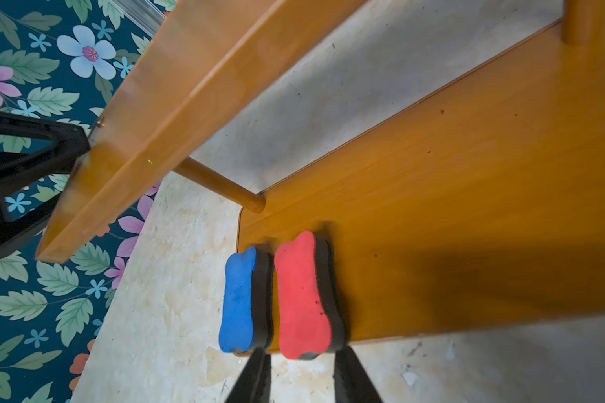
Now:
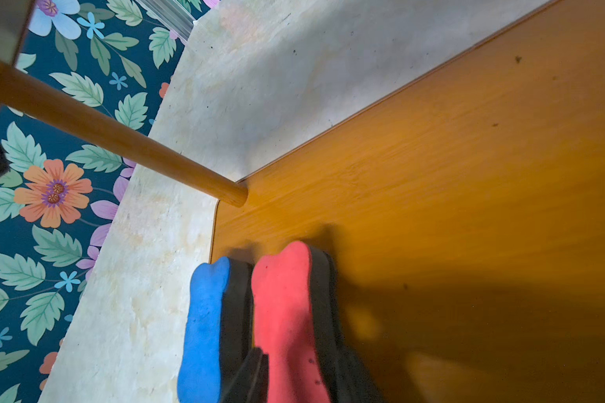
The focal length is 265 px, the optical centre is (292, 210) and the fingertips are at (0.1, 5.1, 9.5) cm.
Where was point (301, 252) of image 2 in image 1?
[309, 237]
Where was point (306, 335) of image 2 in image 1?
[313, 288]
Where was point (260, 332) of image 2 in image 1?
[281, 291]
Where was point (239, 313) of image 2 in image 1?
[263, 287]
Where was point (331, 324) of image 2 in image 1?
[329, 281]
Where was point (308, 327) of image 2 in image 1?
[315, 283]
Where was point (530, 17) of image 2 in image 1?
[454, 83]
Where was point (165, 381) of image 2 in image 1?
[200, 351]
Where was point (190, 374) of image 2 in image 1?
[229, 329]
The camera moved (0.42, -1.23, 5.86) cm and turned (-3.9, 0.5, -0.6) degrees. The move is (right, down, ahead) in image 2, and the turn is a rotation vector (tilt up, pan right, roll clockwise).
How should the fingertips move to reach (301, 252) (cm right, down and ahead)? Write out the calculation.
In image 1: (309, 237)
Lens distortion: small
Without the rotation = (309, 237) rotated by (3.9, -0.5, 0.6) degrees = (306, 219)
Disparity in y = 219 − 252 = -33 px
Pixels from centre = 219 − 210 = 9 px
Depth = (focal length × move down − pixels from centre × move ahead) / disparity = (265 × (-1.23) − 9 × 5.86) / (-33) = (-325.95 − 52.74) / (-33) = -378.69 / (-33) = 11.5 cm
Right of the camera = (x − centre x) × depth / focal length = (301 − 292) × 11.5 / 265 = 0.4 cm
Down from the camera = (y − centre y) × depth / focal length = (252 − 210) × 11.5 / 265 = 1.8 cm
Offset = (right, down, depth) − fingertips = (0.4, 1.8, 11.5) − (0.1, 5.1, 9.5) = (0.3, -3.3, 2.0) cm
Would closing now pinch that exact spot? no
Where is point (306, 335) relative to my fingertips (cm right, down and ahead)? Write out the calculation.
In image 1: (313, 288)
Lens distortion: small
Without the rotation = (313, 288) rotated by (3.9, -0.5, 0.6) degrees = (310, 269)
Disparity in y = 269 − 335 = -66 px
Pixels from centre = 269 − 210 = 59 px
Depth = (focal length × move down − pixels from centre × move ahead) / disparity = (265 × (-1.23) − 59 × 5.86) / (-66) = (-325.95 − 345.74) / (-66) = -671.69 / (-66) = 10.2 cm
Right of the camera ≈ 0.5 cm
Down from the camera ≈ 4.5 cm
Offset = (right, down, depth) − fingertips = (0.5, 4.5, 10.2) − (0.1, 5.1, 9.5) = (0.4, -0.6, 0.7) cm
Would closing now pinch that exact spot? maybe
